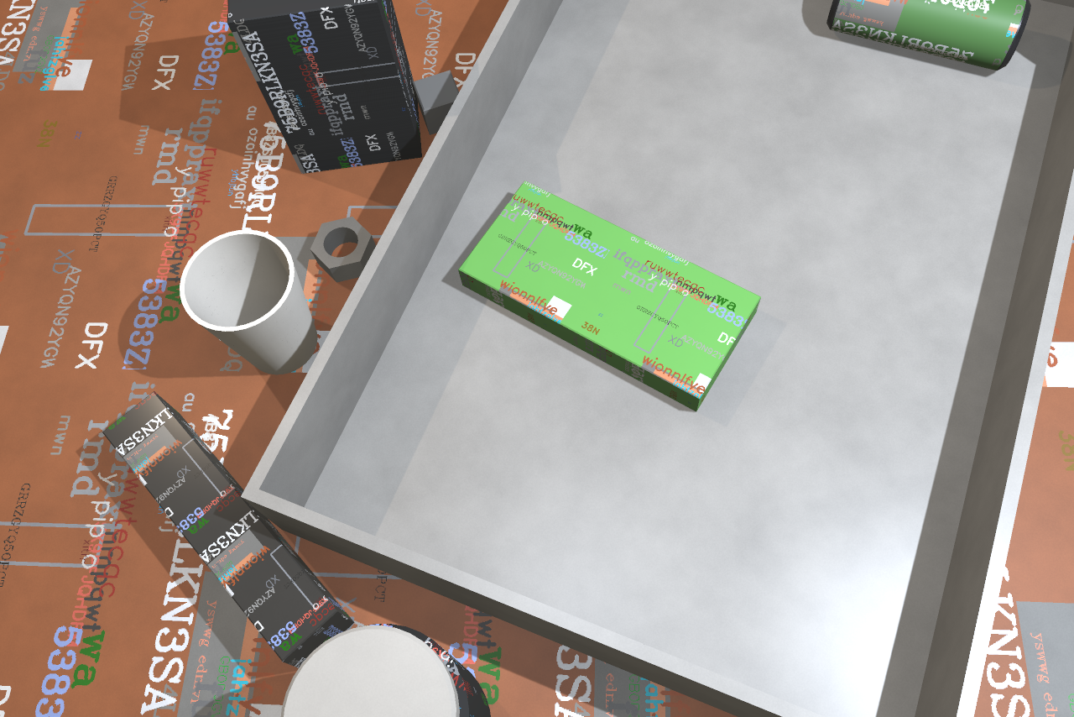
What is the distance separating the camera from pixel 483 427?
61.7 centimetres

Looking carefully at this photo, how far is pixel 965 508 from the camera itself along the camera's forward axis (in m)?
0.569

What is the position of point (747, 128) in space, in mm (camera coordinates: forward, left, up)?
(703, -158, 173)

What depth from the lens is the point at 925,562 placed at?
0.562 metres

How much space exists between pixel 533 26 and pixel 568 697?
0.485m

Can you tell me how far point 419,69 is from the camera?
0.751 meters

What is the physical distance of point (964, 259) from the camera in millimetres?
645

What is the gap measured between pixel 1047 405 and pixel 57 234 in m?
0.709

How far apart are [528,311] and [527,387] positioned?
52mm

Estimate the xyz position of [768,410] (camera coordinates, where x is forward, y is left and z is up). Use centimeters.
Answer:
(60.9, -15.0, -3.4)

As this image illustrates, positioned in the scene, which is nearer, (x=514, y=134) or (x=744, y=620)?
(x=744, y=620)

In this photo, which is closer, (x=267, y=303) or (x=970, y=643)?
(x=970, y=643)

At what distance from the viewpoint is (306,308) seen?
615 mm

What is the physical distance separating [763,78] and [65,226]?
0.544m

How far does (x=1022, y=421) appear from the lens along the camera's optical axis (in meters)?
0.521

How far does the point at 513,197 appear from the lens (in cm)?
66.2

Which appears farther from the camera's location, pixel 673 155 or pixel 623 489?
pixel 673 155

